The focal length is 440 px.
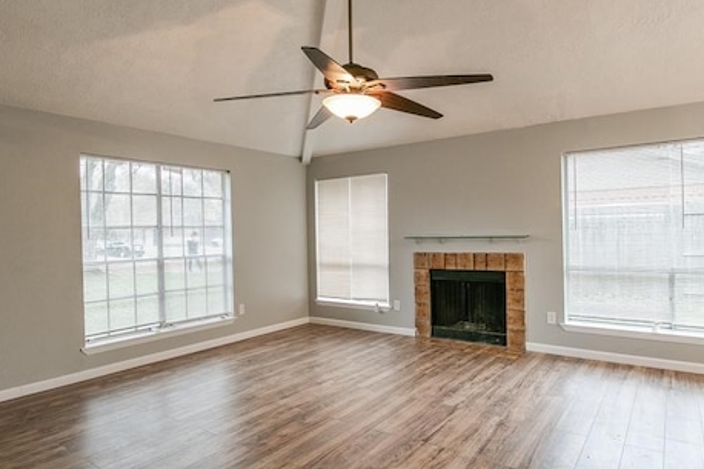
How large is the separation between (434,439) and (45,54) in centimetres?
396

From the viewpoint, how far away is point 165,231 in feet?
16.0

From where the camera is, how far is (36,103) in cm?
372

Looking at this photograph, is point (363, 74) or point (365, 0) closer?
point (363, 74)

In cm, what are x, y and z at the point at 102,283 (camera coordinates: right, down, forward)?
(-248, 49, 431)

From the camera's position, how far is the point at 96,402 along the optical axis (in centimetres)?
354

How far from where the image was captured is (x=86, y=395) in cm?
368

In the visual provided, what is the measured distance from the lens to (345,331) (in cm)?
598

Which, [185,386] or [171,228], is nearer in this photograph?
[185,386]

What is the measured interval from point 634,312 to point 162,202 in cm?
505

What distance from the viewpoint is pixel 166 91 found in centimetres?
415

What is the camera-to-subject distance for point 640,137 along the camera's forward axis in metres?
4.39

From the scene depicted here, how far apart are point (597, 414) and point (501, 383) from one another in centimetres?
81

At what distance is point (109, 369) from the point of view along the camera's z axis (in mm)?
4283

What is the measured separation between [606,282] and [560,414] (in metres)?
1.94

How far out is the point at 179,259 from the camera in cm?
499

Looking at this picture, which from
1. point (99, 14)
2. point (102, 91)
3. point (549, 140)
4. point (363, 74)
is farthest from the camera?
point (549, 140)

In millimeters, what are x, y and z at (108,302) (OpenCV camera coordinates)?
(-2452, 678, 4368)

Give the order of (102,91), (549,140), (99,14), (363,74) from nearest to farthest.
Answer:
1. (363,74)
2. (99,14)
3. (102,91)
4. (549,140)

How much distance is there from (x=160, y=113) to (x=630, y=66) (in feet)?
14.3

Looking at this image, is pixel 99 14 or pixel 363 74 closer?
pixel 363 74

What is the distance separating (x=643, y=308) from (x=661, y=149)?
1552 mm

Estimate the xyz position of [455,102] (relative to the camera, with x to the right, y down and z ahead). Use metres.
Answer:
(1.10, -1.41, 4.73)
